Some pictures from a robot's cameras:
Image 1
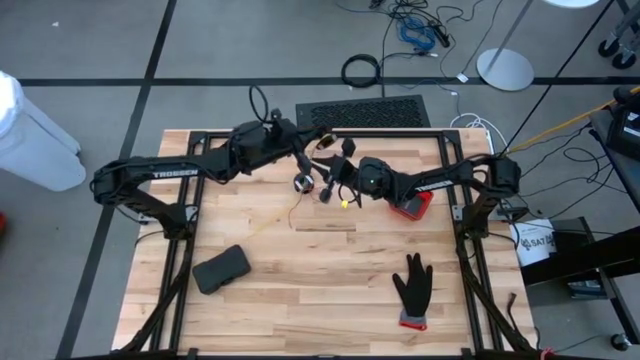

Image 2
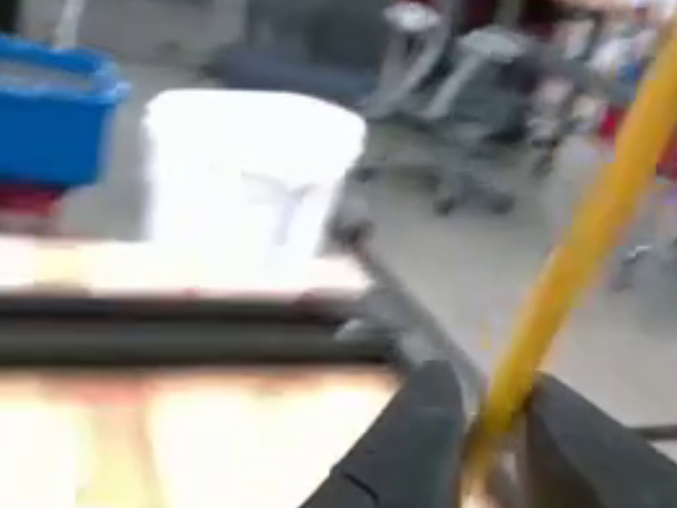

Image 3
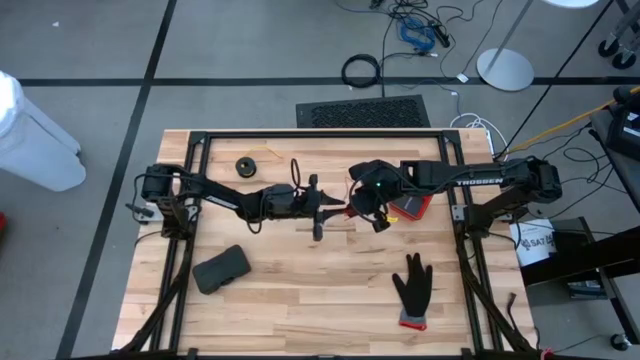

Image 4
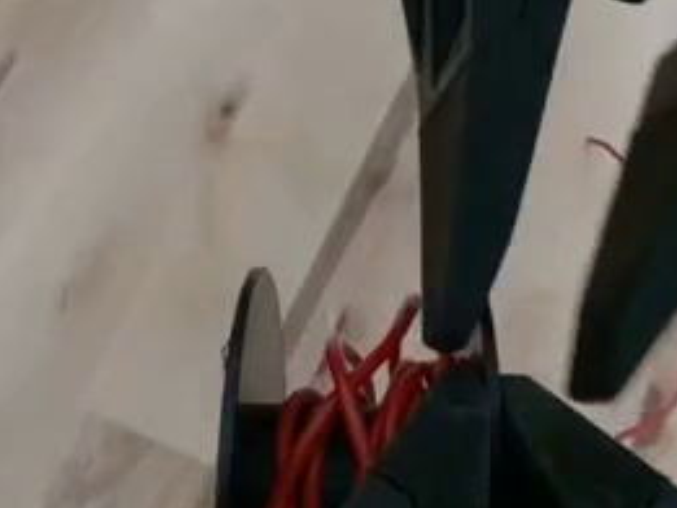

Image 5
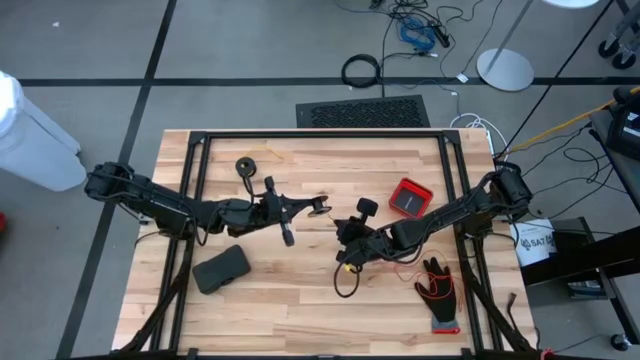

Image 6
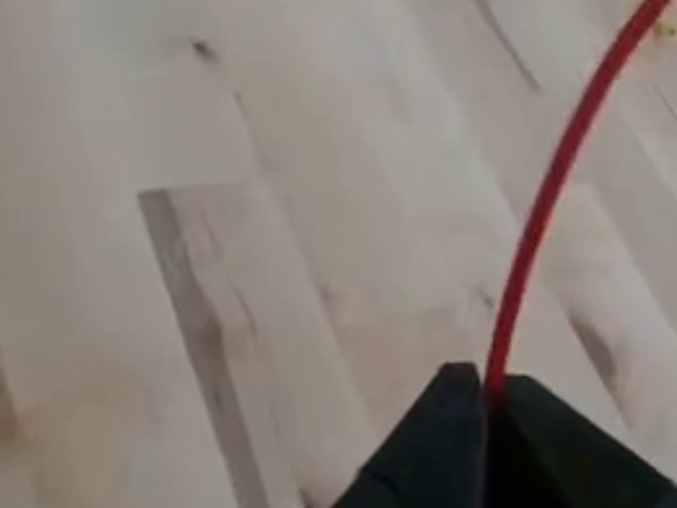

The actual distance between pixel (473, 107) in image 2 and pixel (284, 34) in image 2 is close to 3.5 feet.
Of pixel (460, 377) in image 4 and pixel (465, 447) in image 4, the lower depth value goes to pixel (465, 447) in image 4.
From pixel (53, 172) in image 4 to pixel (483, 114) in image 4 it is 0.7 feet.
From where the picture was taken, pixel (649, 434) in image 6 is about 0.9 feet away.
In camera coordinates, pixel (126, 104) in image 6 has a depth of 0.9 feet.
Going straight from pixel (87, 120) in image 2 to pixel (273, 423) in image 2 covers 4.7 feet.
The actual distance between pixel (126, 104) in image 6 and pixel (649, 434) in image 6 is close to 0.7 feet.
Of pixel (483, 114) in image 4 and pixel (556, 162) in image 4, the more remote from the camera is pixel (556, 162) in image 4.
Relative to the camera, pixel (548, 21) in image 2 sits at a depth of 12.9 feet.
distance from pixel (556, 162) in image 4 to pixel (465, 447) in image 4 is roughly 0.8 feet
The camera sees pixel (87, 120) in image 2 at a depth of 5.9 feet.
